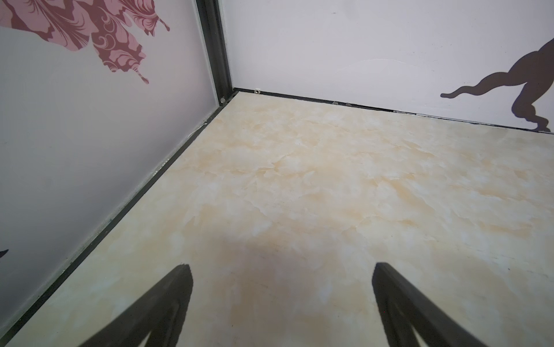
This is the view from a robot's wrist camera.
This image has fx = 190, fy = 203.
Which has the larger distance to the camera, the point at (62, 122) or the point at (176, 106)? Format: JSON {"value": "point at (176, 106)"}
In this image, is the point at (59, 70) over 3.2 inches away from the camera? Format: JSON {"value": true}
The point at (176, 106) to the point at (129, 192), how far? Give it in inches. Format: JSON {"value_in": 6.2}
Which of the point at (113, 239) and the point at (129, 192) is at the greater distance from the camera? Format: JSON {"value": "point at (129, 192)"}
